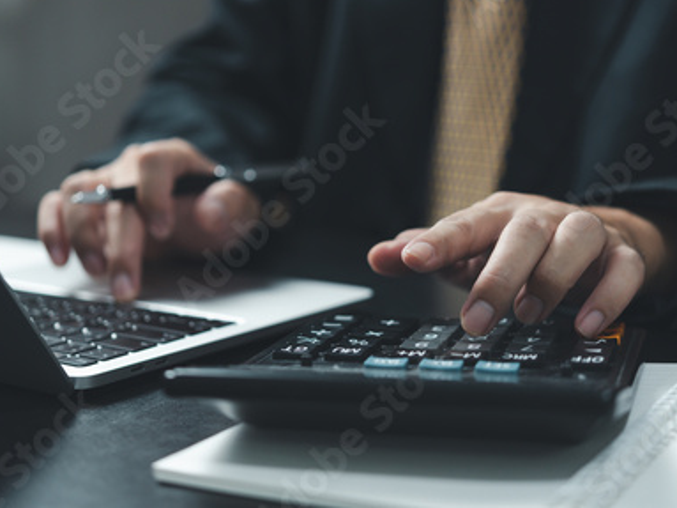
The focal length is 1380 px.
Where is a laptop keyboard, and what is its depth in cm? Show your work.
Pixel: (105, 328)
Endpoints: (32, 323), (230, 324)
Apparent size = sqrt((230 - 32)**2 + (324 - 323)**2) = 198 px
True size ~ 8.1 cm
Distance from the camera = focal length * true size / apparent size = 1380 * 8.1 / 198 = 56.5 cm
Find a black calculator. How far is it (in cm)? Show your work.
Pixel: (428, 377)
Endpoints: (167, 381), (633, 374)
Apparent size = sqrt((633 - 167)**2 + (381 - 374)**2) = 466 px
True size ~ 14.5 cm
Distance from the camera = focal length * true size / apparent size = 1380 * 14.5 / 466 = 42.9 cm
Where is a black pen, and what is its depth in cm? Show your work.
Pixel: (198, 183)
Endpoints: (71, 199), (301, 170)
Apparent size = sqrt((301 - 71)**2 + (199 - 170)**2) = 232 px
True size ~ 13.5 cm
Distance from the camera = focal length * true size / apparent size = 1380 * 13.5 / 232 = 80.3 cm
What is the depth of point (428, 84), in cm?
94.0
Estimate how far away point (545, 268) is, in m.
0.507
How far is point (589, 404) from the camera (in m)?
0.406
